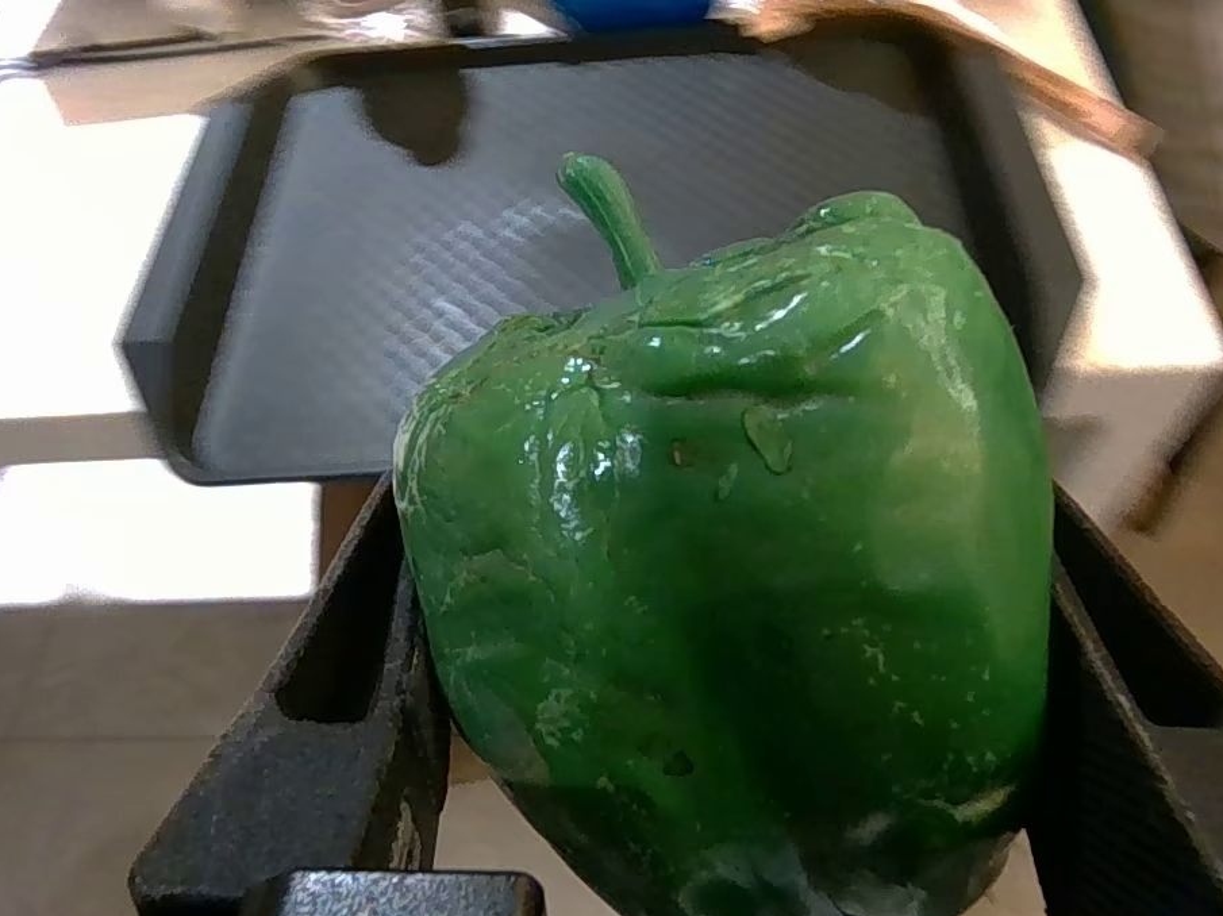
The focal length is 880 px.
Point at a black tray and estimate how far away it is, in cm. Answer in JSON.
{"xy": [376, 227], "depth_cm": 45.3}
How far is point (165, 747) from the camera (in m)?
1.19
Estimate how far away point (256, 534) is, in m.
1.36
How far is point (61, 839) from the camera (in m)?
1.14
